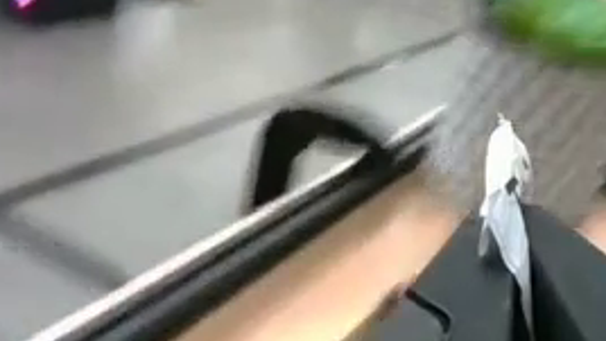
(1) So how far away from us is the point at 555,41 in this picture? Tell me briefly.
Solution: Roughly 44.2 centimeters.
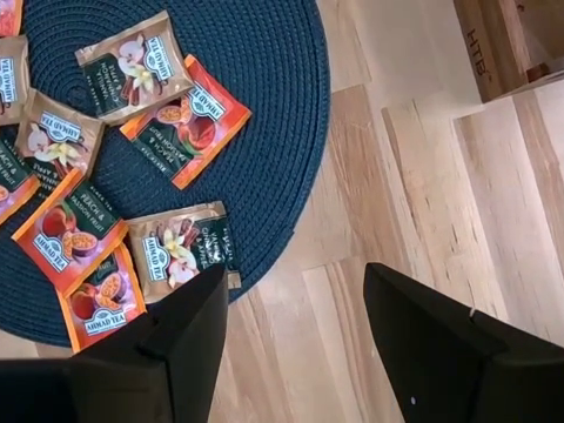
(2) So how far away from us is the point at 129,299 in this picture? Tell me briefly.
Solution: Roughly 28.1 centimeters.
